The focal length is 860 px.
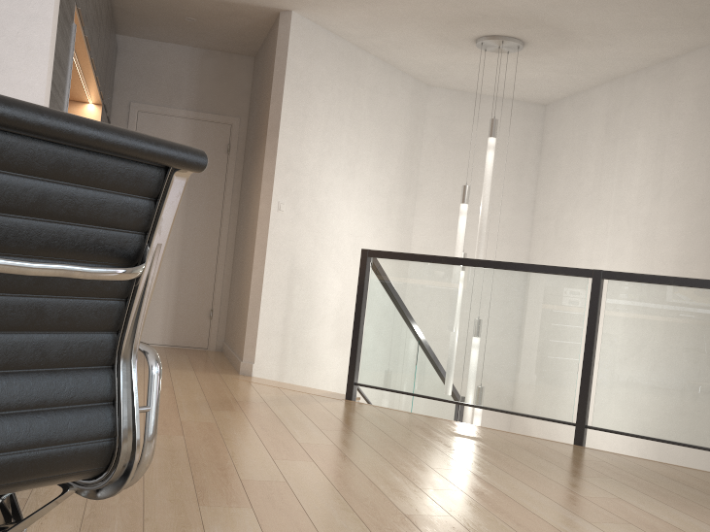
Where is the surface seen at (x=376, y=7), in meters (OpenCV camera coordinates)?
(0.15, -1.81, 6.06)

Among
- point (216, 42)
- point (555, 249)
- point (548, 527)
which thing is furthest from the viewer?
point (555, 249)

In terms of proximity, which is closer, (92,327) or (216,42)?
(92,327)

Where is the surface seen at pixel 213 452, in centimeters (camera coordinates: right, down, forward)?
(-61, 80, 366)

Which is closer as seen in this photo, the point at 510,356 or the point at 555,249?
the point at 510,356

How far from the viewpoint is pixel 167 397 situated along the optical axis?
196 inches

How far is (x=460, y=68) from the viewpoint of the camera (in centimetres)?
749

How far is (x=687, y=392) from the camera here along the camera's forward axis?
460 centimetres

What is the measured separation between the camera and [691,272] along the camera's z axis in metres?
6.00

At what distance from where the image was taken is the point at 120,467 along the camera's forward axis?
1423 millimetres

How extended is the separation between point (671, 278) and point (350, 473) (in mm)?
2201

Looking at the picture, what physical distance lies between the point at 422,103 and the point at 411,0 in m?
2.38

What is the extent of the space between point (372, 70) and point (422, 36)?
817 mm

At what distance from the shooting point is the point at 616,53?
6.56 m

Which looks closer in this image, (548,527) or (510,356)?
(548,527)

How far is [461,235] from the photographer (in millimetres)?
6505

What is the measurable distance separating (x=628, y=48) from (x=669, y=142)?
757mm

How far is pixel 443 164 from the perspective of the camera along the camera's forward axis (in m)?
8.32

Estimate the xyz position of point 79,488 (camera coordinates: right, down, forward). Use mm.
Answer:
(-479, 387, 1482)

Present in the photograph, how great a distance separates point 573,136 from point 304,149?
2733 mm

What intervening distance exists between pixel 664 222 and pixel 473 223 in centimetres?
232

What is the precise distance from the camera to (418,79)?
8.04 meters

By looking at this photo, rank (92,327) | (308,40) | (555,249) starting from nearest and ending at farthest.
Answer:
(92,327), (308,40), (555,249)
